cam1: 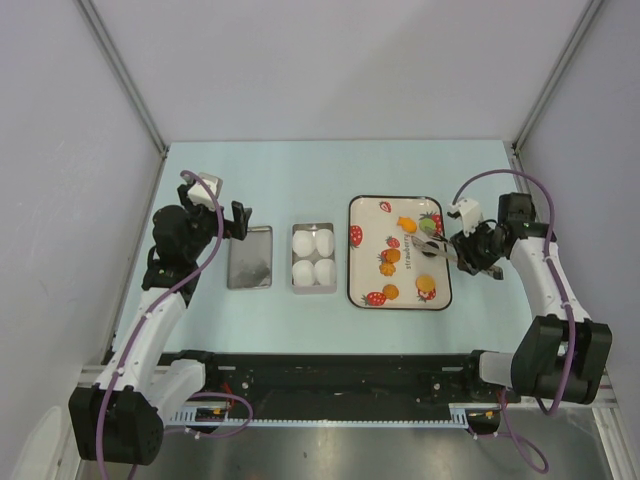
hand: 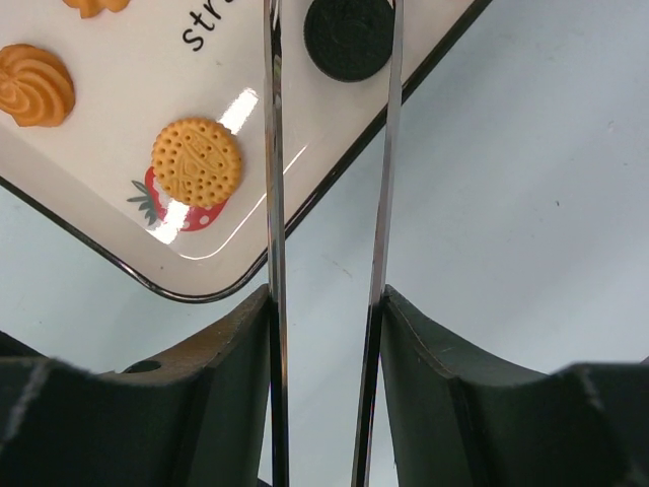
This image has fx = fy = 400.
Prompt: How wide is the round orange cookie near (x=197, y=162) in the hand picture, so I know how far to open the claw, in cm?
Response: It's about 4.8 cm across.

